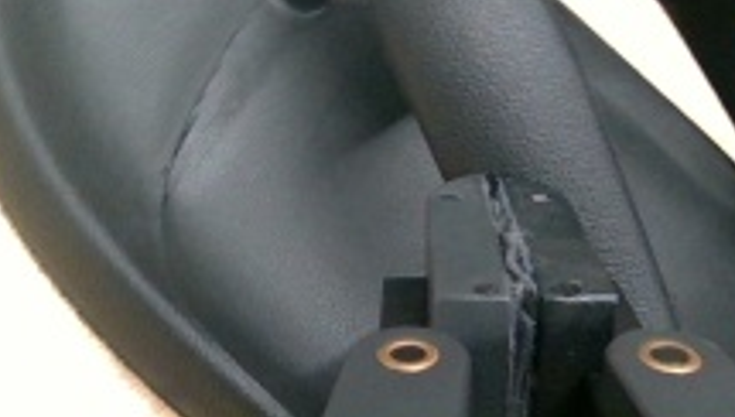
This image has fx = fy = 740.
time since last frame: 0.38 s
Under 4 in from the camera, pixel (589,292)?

Yes.

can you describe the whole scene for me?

a big dark grey, curved object with a raised rim and a thick textured bar fills most of the view, resting on or in front of a pale background. at the bottom are dark gripper parts, with two blocky pads close together in the middle and a rounded piece with a brass-coloured ring on each side.

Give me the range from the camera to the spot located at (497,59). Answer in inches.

About 3.7 in from the camera.

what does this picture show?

a close-up of a dark gripper in front of a large, curved dark grey object with a textured bar across it.

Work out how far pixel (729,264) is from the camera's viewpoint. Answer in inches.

Maybe 6.2 in.

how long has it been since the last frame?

0.38 s

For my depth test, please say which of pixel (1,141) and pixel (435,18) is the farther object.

I think pixel (1,141).

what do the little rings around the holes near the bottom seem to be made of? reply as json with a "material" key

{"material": "brass-coloured metal"}

